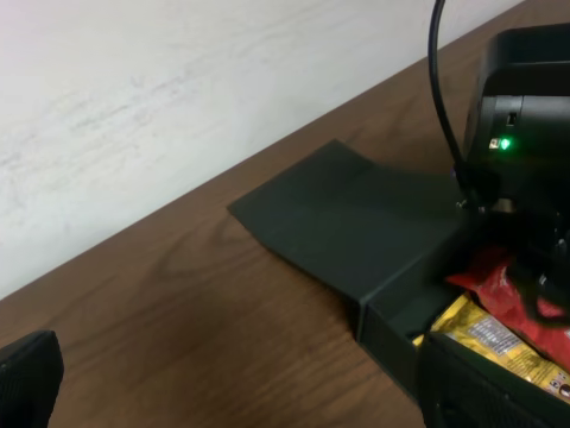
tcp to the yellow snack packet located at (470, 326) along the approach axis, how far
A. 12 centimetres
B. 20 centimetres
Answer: B
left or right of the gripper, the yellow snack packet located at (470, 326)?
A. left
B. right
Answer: B
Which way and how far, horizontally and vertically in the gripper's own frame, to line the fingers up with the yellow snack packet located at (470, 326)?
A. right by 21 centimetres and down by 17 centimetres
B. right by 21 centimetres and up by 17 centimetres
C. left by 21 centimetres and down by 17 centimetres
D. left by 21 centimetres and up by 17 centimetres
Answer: A
